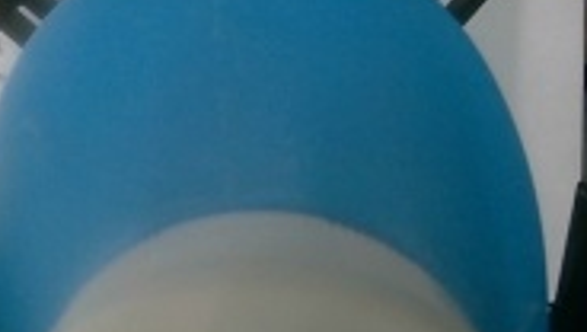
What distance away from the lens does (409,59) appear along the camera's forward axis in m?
0.08

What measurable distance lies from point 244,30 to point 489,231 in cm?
3.6

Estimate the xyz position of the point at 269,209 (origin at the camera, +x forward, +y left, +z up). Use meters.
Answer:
(0.071, 0.003, -0.004)

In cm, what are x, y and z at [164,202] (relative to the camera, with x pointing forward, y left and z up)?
(7.2, 1.4, -0.4)

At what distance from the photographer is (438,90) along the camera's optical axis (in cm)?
8.3

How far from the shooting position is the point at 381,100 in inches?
3.11

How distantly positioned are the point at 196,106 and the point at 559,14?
0.23 metres

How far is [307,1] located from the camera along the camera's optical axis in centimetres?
8.2

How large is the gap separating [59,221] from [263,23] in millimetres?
32

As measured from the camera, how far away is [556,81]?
10.97 inches

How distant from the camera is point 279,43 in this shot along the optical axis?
7.9 centimetres

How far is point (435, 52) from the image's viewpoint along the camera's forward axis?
0.277 feet

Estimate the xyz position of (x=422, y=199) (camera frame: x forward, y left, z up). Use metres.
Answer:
(0.077, -0.013, -0.004)

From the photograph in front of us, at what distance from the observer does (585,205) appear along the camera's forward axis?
0.10 meters

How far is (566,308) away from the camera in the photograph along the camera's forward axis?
0.328 ft
